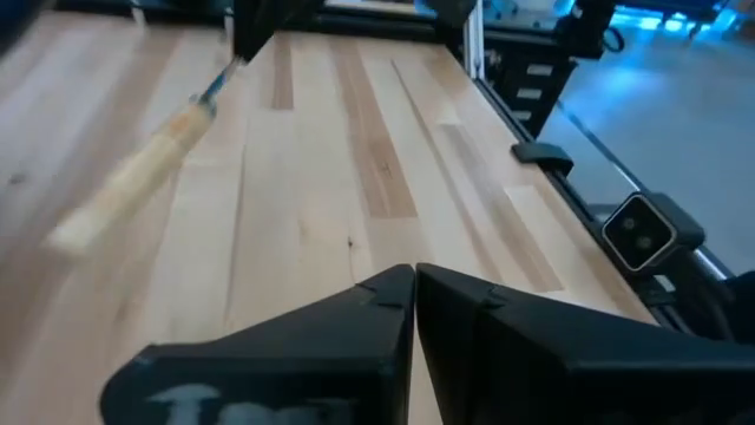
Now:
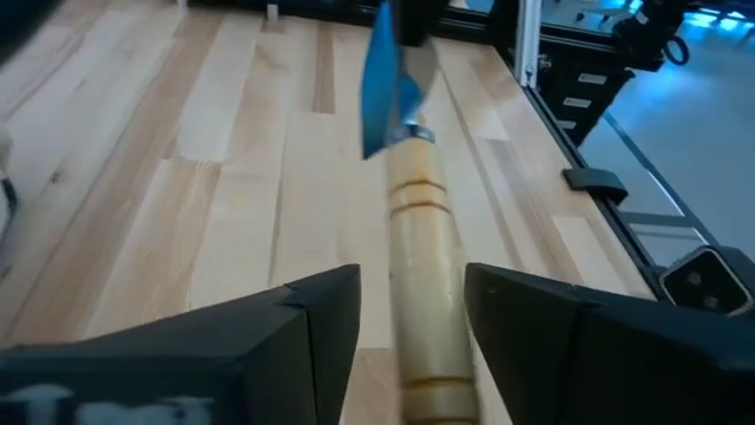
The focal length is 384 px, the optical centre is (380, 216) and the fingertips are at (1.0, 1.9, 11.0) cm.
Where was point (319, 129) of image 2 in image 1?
[279, 123]
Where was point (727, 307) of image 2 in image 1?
[657, 245]
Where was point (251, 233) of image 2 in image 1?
[214, 217]
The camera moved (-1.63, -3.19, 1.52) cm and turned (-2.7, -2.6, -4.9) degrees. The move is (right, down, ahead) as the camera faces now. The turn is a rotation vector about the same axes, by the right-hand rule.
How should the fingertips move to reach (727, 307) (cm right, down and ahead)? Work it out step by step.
In image 1: (657, 245)
Lens distortion: small
Without the rotation = (657, 245) rotated by (2.7, 2.6, 4.9) degrees = (680, 253)
Parallax in y = 253 - 307 = -54 px
Pixels from centre = 253 - 216 = 37 px
Depth = (focal length × move down - pixels from centre × move ahead) / parallax = (384 × (-3.19) - 37 × 1.52) / (-54) = (-1224.96 - 56.24) / (-54) = -1281.2 / (-54) = 23.7 cm
Right of the camera ≈ 21.8 cm
Down from the camera ≈ 5.7 cm
From the fingertips = (right, down, depth) - fingertips = (21.8, 5.7, 23.7) - (1.0, 1.9, 11.0) = (20.8, 3.8, 12.7) cm
Between the fingers? no
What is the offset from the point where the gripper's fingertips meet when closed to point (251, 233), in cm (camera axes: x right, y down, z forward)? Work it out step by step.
In image 1: (214, 217)
Lens distortion: small
Without the rotation = (214, 217) rotated by (2.7, 2.6, 4.9) degrees = (235, 186)
Parallax in y = 186 - 233 = -47 px
Pixels from centre = 186 - 216 = -30 px
Depth = (focal length × move down - pixels from centre × move ahead) / parallax = (384 × (-3.19) - (-30) × 1.52) / (-47) = (-1224.96 - (-45.6)) / (-47) = -1179.36 / (-47) = 25.1 cm
Right of the camera = (x - centre x) × depth / focal length = (251 - 380) × 25.1 / 384 = -8.4 cm
Down from the camera = (y - centre y) × depth / focal length = (233 - 216) × 25.1 / 384 = 1.1 cm
From the fingertips = (right, down, depth) - fingertips = (-8.4, 1.1, 25.1) - (1.0, 1.9, 11.0) = (-9.4, -0.8, 14.1) cm
Between the fingers? no
